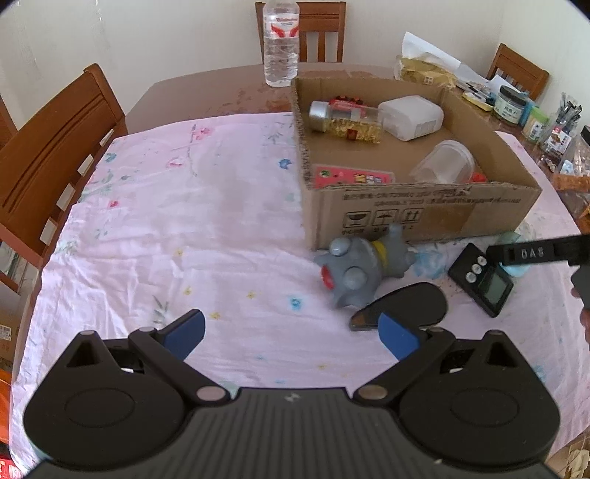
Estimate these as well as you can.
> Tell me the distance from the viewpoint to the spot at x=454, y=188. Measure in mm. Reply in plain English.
Seen from the camera, the spot at x=454, y=188 lies at a depth of 186 mm.
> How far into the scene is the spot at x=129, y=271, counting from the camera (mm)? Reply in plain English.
From where the picture was taken, the spot at x=129, y=271 is about 228 mm away.
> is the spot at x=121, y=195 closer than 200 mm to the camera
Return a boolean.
false
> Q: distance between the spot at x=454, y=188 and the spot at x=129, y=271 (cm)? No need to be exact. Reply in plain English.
The spot at x=454, y=188 and the spot at x=129, y=271 are 29 cm apart.
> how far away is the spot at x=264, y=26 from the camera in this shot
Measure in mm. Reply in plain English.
Looking through the camera, the spot at x=264, y=26 is about 367 mm away.
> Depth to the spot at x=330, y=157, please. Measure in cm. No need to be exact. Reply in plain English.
The spot at x=330, y=157 has a depth from the camera of 29 cm.
